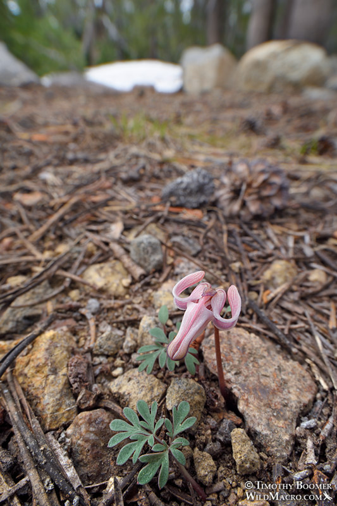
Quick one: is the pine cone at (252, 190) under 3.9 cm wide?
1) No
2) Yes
1) No
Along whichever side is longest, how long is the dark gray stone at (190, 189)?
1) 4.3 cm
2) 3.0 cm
1) 4.3 cm
